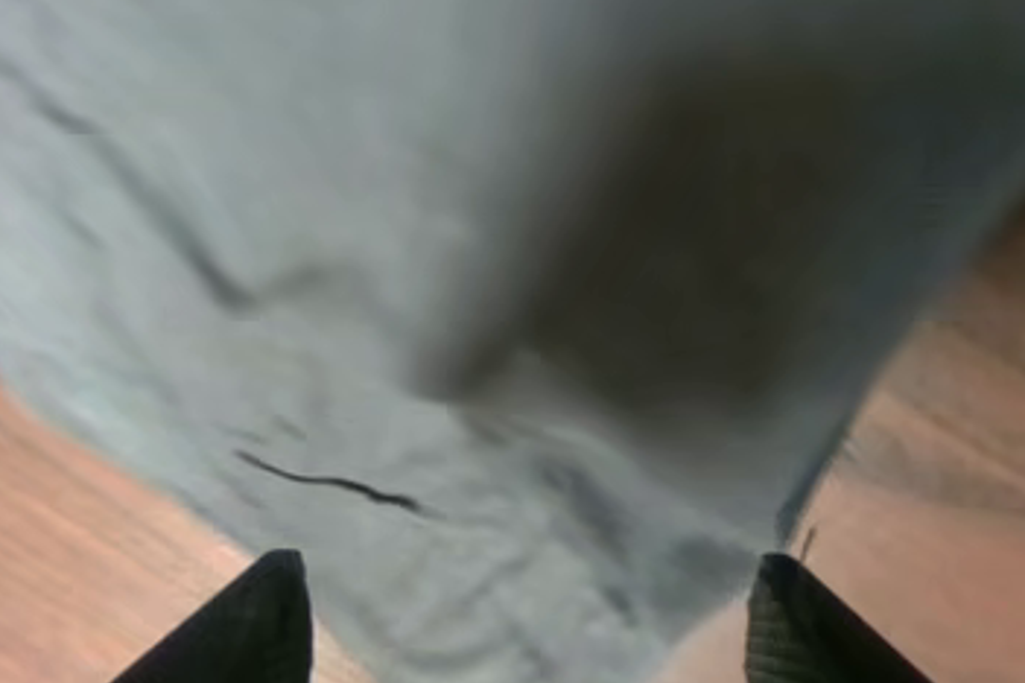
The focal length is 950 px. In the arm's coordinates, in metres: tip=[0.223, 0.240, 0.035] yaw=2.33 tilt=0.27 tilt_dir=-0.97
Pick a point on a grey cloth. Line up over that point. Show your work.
Grey cloth: pixel (433, 115)
Going straight down, the gripper lands at: (618, 402)
Offset right in the picture: about -0.027 m
Offset up in the picture: about 0.040 m
Picture right, in the arm's axes = (cos(yaw), sin(yaw)) = (cos(2.33), sin(2.33)) = (-0.688, 0.725)
Picture up, in the arm's axes = (-sin(yaw), cos(yaw)) = (-0.725, -0.688)
Move = offset right * picture right + offset up * picture up = -0.027 * (-0.688, 0.725) + 0.040 * (-0.725, -0.688) = (-0.010, -0.047) m
New position = tip + move = (0.223, 0.240) + (-0.010, -0.047) = (0.213, 0.193) m
Length of the move = sqrt((-0.010)^2 + (-0.047)^2) = 0.048 m
Lined up already (within 0.02 m)? 0.048 >= 0.02, so no
